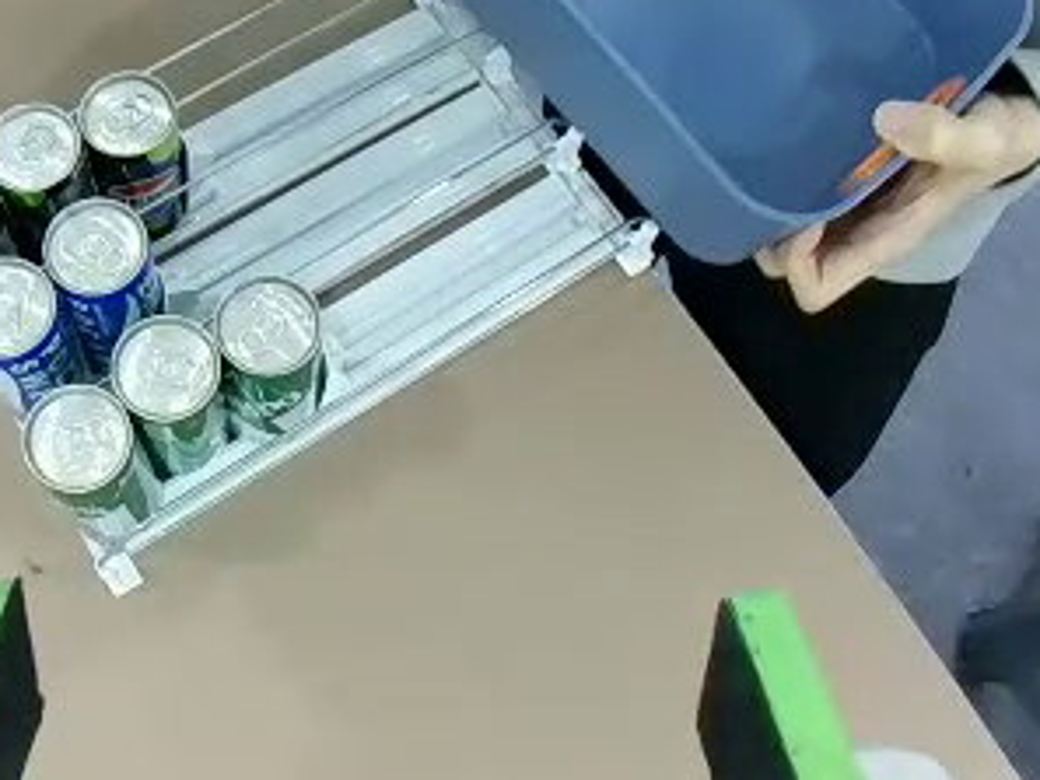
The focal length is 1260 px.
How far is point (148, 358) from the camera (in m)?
0.585
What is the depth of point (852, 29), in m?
0.578
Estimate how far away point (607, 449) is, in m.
0.720
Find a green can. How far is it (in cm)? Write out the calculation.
Position in the image: (267, 320)
Edges: (224, 358), (322, 351)
Size in pixels = √((322 − 224)² + (358 − 351)²) = 98 px
True size ≈ 4.6 cm
Distance = focal length × true size ÷ size in pixels = 1260 × 4.6 ÷ 98 = 59.1 cm
